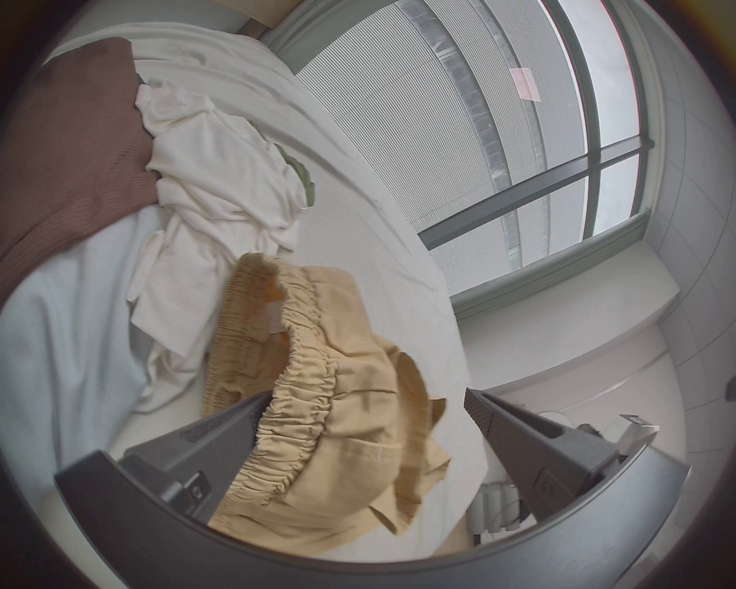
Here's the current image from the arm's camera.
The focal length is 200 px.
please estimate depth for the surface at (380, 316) 37.6 centimetres
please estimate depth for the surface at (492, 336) 177.2 centimetres
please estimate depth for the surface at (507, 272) 164.8 centimetres
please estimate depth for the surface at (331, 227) 34.4 centimetres
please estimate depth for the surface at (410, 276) 65.8 centimetres
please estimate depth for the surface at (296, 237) 24.8 centimetres
